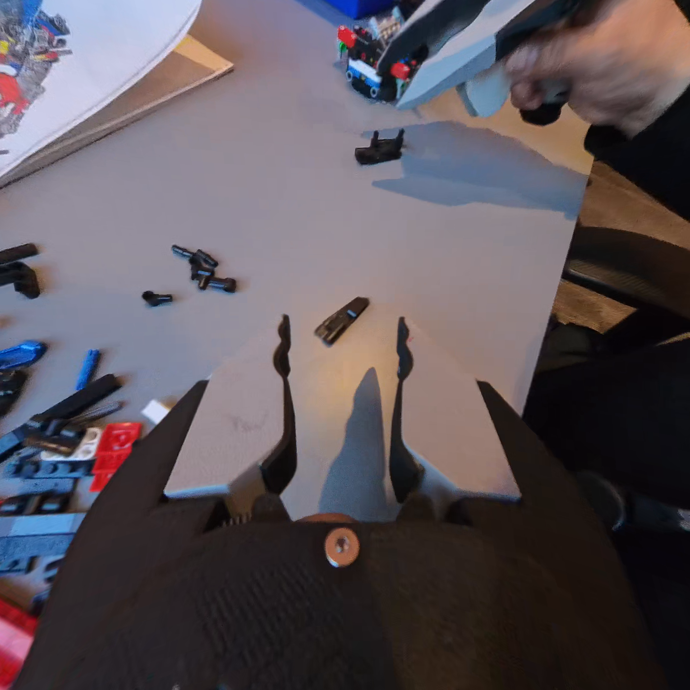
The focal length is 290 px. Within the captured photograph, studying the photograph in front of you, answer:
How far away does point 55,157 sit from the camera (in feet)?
0.706

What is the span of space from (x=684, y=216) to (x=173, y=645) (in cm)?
45.2

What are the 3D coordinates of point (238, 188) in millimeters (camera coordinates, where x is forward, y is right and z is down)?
(232, -85, -125)

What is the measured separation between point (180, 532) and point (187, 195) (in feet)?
0.793

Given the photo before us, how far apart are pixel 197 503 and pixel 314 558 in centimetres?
2.8

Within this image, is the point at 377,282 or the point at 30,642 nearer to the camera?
the point at 30,642

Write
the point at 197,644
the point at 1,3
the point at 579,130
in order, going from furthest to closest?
the point at 579,130
the point at 1,3
the point at 197,644

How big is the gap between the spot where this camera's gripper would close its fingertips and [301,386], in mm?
57

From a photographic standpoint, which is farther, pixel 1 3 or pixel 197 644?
pixel 1 3

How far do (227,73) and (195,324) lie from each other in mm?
267

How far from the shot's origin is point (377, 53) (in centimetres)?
27.1

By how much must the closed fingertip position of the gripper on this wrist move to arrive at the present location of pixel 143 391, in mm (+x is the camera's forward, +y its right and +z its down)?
(16, -117, 42)

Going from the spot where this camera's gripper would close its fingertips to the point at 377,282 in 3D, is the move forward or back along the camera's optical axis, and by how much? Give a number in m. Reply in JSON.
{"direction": "forward", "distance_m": 0.066}

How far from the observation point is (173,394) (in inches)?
6.67

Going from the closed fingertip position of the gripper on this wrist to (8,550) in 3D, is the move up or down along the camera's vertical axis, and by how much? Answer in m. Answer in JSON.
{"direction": "down", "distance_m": 0.107}

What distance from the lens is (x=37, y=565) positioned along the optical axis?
13.3 cm

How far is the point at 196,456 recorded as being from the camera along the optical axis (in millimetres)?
69

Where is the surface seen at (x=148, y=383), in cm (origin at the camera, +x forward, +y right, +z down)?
(17.0, -11.5, 2.2)

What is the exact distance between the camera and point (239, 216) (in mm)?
222

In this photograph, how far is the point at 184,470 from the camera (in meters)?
0.066

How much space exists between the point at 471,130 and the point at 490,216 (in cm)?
11.5

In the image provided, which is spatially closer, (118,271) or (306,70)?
(118,271)

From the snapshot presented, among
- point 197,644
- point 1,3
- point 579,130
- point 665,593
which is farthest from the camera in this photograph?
point 579,130

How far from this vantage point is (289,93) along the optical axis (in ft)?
0.925

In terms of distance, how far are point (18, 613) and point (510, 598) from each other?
196 mm

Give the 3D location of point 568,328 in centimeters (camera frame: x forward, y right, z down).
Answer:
(33.5, 25.9, -1.9)

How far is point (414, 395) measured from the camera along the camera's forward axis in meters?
0.087
